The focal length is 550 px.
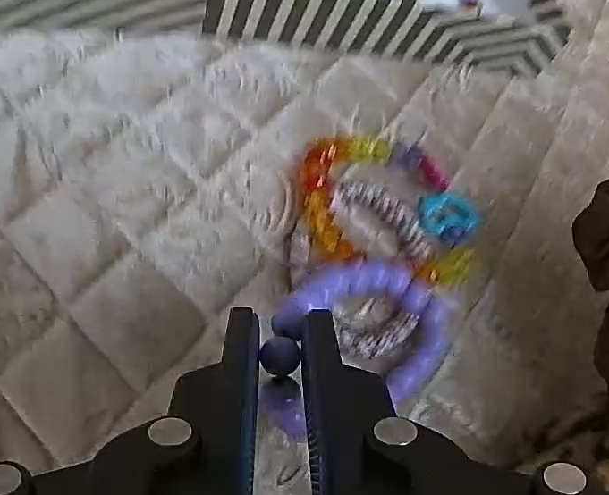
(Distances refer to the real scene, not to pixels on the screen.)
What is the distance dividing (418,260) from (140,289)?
9.8cm

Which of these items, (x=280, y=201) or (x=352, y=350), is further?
(x=280, y=201)

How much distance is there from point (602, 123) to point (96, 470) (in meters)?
0.308

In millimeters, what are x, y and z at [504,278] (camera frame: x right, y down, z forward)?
(80, 13, 211)

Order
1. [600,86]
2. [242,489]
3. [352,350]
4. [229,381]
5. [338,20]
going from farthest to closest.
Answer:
[600,86] > [338,20] > [352,350] > [229,381] > [242,489]

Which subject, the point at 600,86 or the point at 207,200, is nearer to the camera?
the point at 207,200

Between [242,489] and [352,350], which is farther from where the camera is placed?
[352,350]

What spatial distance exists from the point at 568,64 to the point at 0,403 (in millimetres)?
332

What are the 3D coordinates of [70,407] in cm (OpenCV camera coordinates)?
(-6.7, 4.8, 14.6)

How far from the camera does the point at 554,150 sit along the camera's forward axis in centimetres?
25.5

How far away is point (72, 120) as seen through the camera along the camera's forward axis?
18.5cm

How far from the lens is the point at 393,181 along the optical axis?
21.5 cm

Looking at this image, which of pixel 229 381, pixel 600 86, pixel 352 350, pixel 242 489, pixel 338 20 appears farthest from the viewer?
pixel 600 86

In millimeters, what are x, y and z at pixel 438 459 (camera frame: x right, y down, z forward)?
(20, 32, 78)

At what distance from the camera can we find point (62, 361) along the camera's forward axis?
0.494 ft

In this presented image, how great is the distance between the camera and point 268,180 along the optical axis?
0.199m

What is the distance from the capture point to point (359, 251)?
0.628ft

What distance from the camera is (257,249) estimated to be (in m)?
0.186

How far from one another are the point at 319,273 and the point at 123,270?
6.2 cm

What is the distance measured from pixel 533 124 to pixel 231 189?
16.2 centimetres

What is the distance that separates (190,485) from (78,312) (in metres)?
0.099

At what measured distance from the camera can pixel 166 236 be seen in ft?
0.583

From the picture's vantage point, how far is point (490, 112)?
251 mm
